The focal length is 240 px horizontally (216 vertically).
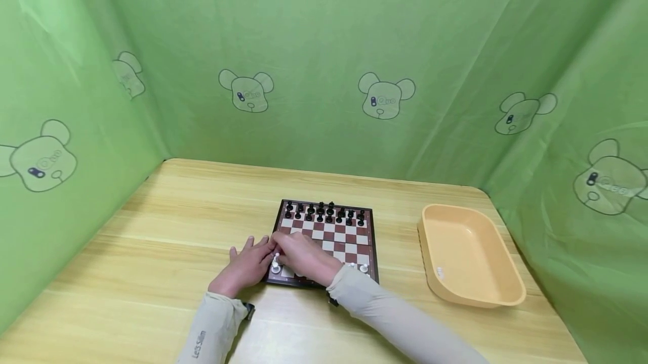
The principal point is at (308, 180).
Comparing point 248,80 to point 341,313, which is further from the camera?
point 248,80

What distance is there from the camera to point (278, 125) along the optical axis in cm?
65.3

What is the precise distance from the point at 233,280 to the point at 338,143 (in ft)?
1.499

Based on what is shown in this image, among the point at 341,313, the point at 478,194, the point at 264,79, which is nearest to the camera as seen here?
the point at 341,313

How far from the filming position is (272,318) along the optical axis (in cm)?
45.3

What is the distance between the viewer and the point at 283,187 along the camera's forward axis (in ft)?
2.321

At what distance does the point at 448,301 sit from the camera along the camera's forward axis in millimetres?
488

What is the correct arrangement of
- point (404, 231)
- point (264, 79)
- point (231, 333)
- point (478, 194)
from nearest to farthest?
point (231, 333)
point (264, 79)
point (404, 231)
point (478, 194)

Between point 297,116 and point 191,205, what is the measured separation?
1.240ft

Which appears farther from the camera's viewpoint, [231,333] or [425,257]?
[425,257]

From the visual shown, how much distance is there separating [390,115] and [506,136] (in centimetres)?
30.3

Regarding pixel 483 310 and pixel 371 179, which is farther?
pixel 371 179

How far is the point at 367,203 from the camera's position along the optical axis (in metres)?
0.677

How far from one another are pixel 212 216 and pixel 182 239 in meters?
0.090

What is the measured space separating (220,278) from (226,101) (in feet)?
1.459

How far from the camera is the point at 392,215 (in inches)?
25.91

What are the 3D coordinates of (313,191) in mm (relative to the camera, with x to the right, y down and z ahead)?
(14, 35, 703)

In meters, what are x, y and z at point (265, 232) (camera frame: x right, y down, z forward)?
(-0.105, 0.141, 0.599)

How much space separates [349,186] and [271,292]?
0.383m

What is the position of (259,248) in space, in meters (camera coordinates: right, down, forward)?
(-0.098, 0.152, 0.489)

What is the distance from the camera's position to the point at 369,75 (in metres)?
0.531

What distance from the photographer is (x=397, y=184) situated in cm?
74.4

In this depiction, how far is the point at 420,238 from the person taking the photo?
592 mm
